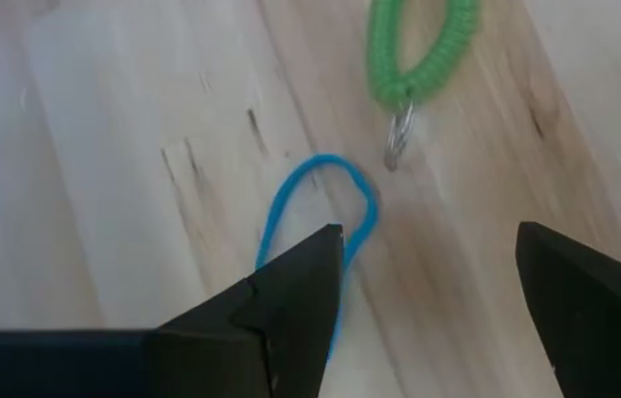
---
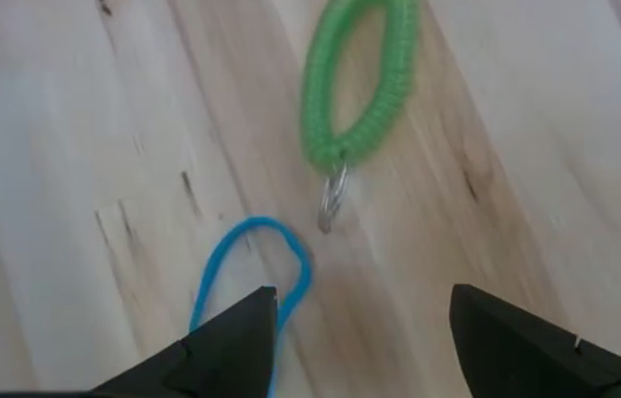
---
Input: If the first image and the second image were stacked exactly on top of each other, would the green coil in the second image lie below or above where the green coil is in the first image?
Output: below
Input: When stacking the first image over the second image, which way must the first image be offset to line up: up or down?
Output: down
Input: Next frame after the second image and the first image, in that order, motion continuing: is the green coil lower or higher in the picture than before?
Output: higher
